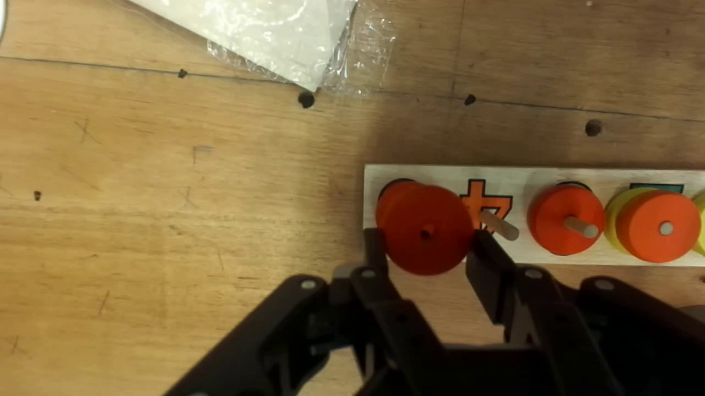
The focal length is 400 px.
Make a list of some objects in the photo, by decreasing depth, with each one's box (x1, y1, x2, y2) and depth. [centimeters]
wooden peg board: [363, 164, 705, 266], 22.8 cm
yellow wooden disc: [604, 188, 655, 255], 21.7 cm
clear plastic bag: [129, 0, 395, 95], 20.6 cm

